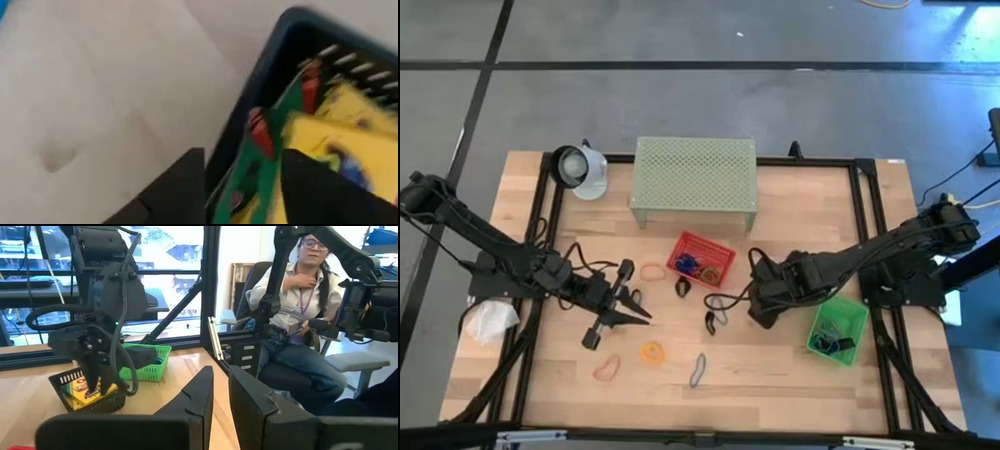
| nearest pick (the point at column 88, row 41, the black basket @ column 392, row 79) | the black basket @ column 392, row 79 |
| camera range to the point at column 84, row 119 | 17.5 centimetres |
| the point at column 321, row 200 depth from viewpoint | 7.8 centimetres |
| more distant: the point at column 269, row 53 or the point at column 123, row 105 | the point at column 123, row 105 |
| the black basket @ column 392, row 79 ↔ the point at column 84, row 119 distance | 12.7 centimetres |
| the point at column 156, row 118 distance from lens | 17.5 centimetres |
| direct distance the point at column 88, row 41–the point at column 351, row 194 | 13.2 centimetres |
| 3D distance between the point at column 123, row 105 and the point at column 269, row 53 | 8.1 centimetres |
